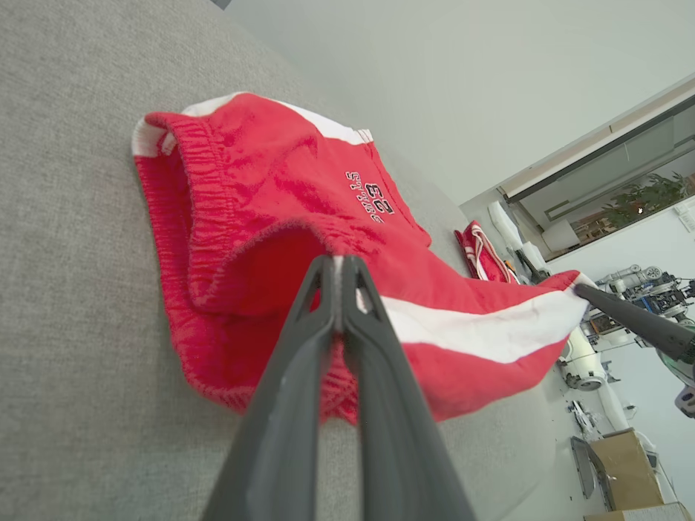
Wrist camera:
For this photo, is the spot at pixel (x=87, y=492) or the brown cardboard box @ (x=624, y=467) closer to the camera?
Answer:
spot at pixel (x=87, y=492)
